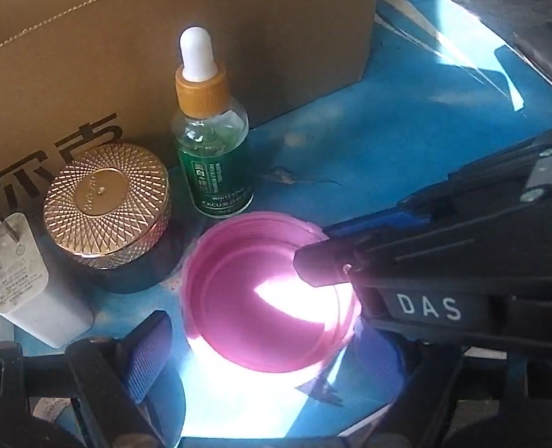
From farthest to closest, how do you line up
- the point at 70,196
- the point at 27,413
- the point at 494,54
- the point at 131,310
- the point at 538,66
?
1. the point at 538,66
2. the point at 494,54
3. the point at 131,310
4. the point at 70,196
5. the point at 27,413

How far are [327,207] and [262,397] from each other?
0.343ft

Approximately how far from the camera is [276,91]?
0.23 meters

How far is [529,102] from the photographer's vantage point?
27.8 cm

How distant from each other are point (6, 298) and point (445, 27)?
369 millimetres

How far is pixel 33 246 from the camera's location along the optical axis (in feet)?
0.53

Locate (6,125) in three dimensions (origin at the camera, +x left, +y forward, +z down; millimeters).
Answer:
(110, 148, -40)

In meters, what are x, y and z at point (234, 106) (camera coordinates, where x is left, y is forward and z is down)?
(0.017, 0.175, -0.049)

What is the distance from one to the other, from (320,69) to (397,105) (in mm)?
62

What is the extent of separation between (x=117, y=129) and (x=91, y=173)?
0.080 ft

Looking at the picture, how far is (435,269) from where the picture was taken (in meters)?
0.10

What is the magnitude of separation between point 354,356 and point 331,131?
0.443 ft

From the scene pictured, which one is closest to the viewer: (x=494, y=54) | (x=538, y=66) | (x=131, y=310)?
(x=131, y=310)

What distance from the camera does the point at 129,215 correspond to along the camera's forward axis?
0.17 meters

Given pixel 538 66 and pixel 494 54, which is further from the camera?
pixel 538 66

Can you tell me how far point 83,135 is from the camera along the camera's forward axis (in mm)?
179

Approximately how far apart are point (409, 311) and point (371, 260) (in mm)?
19

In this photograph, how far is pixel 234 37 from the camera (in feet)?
0.61

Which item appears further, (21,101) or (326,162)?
(326,162)

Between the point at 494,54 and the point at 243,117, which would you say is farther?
the point at 494,54

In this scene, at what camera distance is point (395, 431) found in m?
0.07

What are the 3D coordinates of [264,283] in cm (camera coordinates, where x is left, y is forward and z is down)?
(0.4, 16.9, 2.3)

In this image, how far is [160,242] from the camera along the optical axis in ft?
0.60
